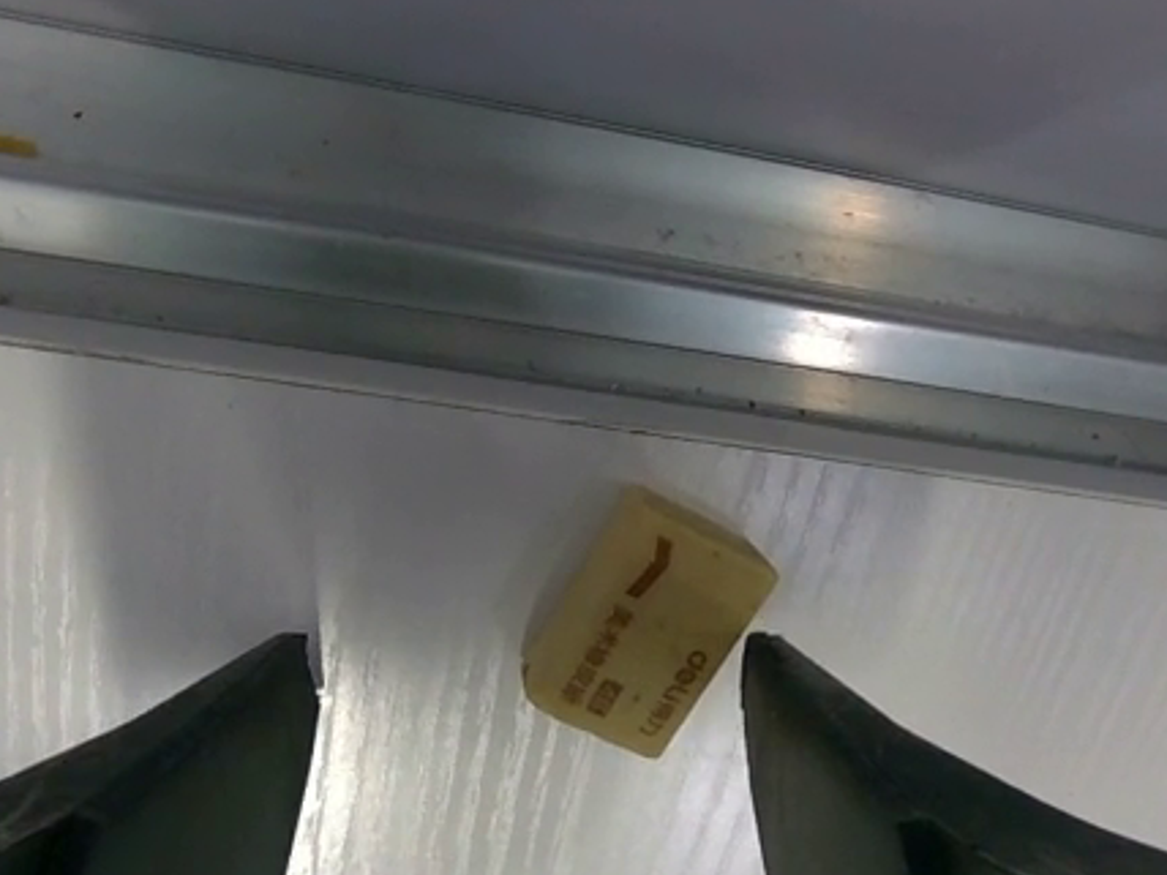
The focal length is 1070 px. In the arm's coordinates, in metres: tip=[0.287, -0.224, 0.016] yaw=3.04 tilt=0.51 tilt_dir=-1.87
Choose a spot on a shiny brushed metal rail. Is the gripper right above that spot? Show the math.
Shiny brushed metal rail: at (443, 254)
Where the gripper would land: (524, 658)
Error right in the image ≈ -0.009 m
Error up in the image ≈ 0.052 m
Image right, in the arm's axes = (cos(yaw), sin(yaw)) = (cos(3.04), sin(3.04)) = (-0.995, 0.101)
Image up, in the arm's axes = (-sin(yaw), cos(yaw)) = (-0.101, -0.995)
Move = error right × image right + error up × image up = -0.009 × (-0.995, 0.101) + 0.052 × (-0.101, -0.995) = (0.004, -0.053) m
New position = tip + move = (0.287, -0.224) + (0.004, -0.053) = (0.291, -0.277) m
Length of the move = √(0.004² + (-0.053)²) = 0.053 m
Lined up (within 0.02 m)? 0.053 ≥ 0.02, so no
